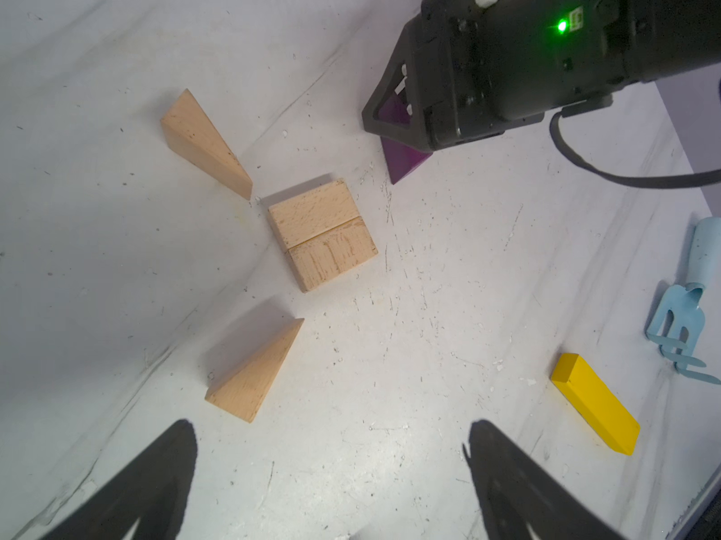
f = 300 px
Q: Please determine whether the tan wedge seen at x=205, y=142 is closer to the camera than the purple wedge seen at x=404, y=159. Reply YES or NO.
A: YES
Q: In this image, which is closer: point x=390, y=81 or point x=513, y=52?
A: point x=513, y=52
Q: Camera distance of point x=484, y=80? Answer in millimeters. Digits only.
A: 167
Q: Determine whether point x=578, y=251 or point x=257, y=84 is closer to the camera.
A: point x=257, y=84
